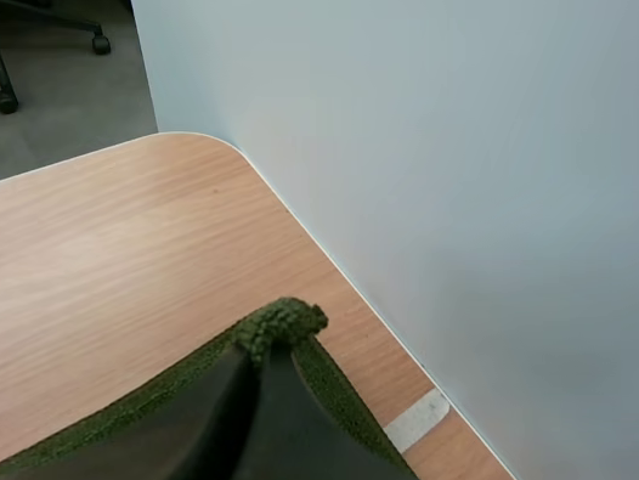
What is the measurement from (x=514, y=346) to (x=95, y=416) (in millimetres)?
154

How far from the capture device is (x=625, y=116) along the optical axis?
0.311ft

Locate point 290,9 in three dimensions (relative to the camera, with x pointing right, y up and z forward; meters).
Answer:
(-0.011, 0.087, 0.177)

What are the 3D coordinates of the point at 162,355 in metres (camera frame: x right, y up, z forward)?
(-0.067, -0.049, 0.199)

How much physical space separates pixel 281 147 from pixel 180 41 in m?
0.12

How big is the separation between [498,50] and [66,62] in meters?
1.69

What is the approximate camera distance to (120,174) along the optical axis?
26.2 centimetres

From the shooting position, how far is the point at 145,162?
0.883 ft

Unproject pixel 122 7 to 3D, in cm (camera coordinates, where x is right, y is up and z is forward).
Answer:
(-73.2, 86.2, 172.0)

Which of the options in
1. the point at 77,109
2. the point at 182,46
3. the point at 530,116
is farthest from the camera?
the point at 77,109

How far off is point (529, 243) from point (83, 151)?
1318mm

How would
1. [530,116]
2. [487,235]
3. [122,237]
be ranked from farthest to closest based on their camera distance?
1. [122,237]
2. [487,235]
3. [530,116]

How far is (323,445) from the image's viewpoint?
6.8 cm

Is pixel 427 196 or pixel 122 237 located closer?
pixel 427 196

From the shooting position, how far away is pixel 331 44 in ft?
0.54

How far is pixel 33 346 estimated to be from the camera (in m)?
0.20

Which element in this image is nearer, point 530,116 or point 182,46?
point 530,116

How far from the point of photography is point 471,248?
0.494ft

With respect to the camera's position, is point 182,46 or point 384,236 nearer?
point 384,236

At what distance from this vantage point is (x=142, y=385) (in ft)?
0.61

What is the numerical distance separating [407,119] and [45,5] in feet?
6.51

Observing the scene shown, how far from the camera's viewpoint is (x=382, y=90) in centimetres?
15.3

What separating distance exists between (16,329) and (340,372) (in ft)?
0.46
